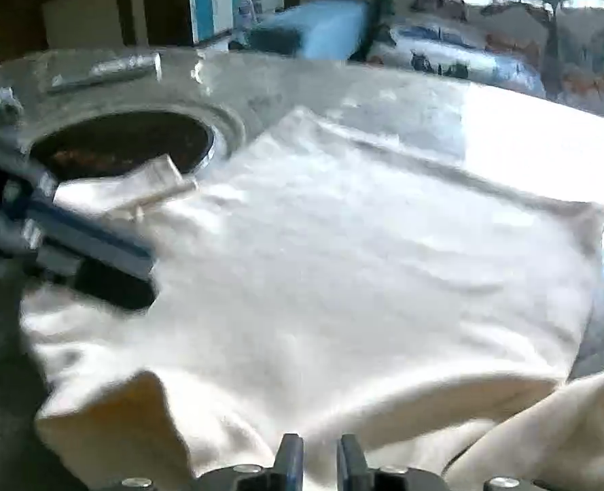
[INFO] nearest to cam (the spot at [468, 328]|the spot at [107, 286]): the spot at [107, 286]
[INFO] the spot at [28, 40] distance to camera: 2.593 metres
[INFO] camera depth of the spot at [361, 258]: 0.307 metres
[INFO] the spot at [268, 299] range from camera: 0.277 metres
